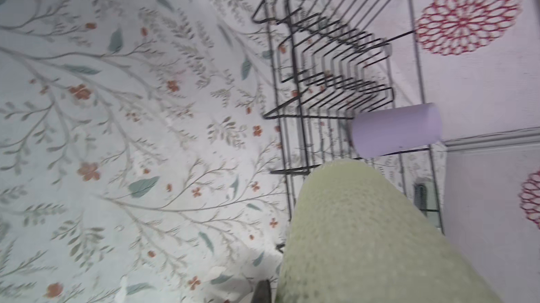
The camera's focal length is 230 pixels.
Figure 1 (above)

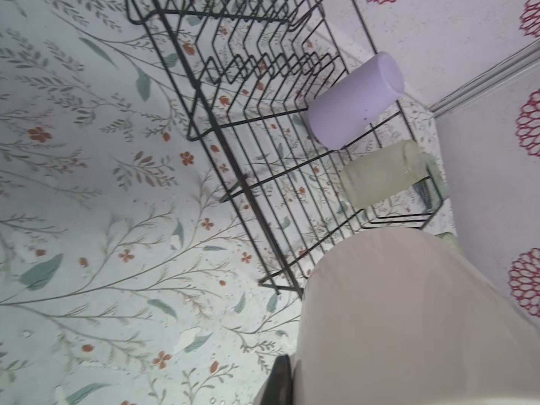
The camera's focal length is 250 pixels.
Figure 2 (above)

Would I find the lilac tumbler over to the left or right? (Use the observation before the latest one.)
Right
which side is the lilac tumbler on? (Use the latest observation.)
Right
